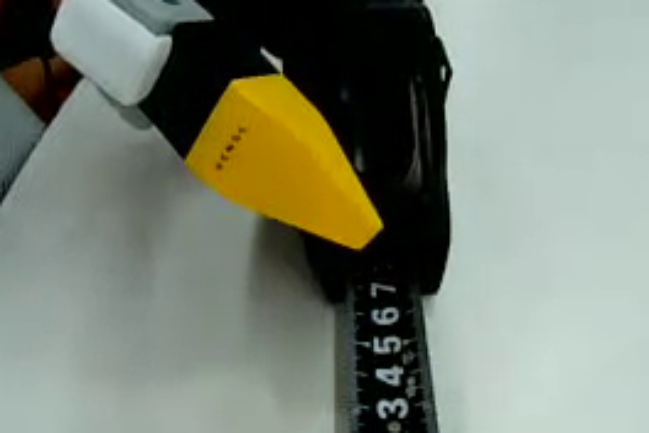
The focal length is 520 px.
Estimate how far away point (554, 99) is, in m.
0.25
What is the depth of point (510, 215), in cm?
20.0
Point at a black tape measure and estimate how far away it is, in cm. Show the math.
Pixel: (392, 424)
Opposite edges: (345, 405), (430, 395)
Span in pixels = sqrt((430 - 345)**2 + (405 - 395)**2) = 86 px
Physical span ~ 2.1 cm
Distance = focal length * physical span / span in pixels = 520 * 2.1 / 86 = 12.7 cm
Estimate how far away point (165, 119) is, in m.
0.12
